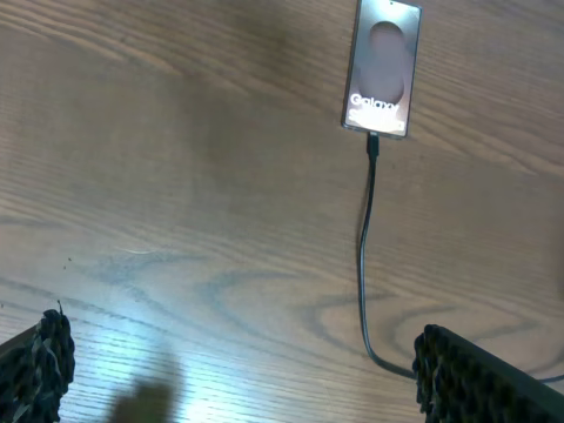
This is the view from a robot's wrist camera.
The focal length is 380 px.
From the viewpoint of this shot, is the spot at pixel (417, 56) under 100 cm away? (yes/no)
yes

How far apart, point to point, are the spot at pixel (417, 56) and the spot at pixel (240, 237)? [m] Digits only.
0.304

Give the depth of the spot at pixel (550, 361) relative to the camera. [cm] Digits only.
48.5

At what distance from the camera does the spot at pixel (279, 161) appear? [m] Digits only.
0.418

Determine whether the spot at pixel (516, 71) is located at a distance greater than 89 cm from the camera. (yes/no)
no

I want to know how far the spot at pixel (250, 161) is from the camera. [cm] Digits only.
41.1

